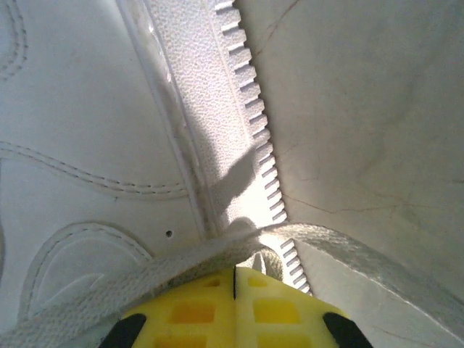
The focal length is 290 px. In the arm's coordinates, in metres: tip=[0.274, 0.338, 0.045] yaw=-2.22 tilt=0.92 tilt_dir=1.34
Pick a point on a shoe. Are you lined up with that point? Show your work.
Shoe: pixel (135, 148)
Going straight down, the gripper lands at: (265, 255)
Offset right in the image: about -0.033 m
Offset up in the image: about 0.040 m
Image right, in the arm's axes = (cos(yaw), sin(yaw)) = (cos(-2.22), sin(-2.22)) = (-0.605, -0.797)
Image up, in the arm's axes = (-sin(yaw), cos(yaw)) = (0.797, -0.605)
Move = offset right * image right + offset up * image up = -0.033 * (-0.605, -0.797) + 0.040 * (0.797, -0.605) = (0.052, 0.002) m
Goal = tip + move = (0.274, 0.338) + (0.052, 0.002) = (0.326, 0.340) m
Distance to move = sqrt(0.052^2 + 0.002^2) = 0.052 m
Lined up (within 0.02 m)? 0.052 >= 0.02, so no
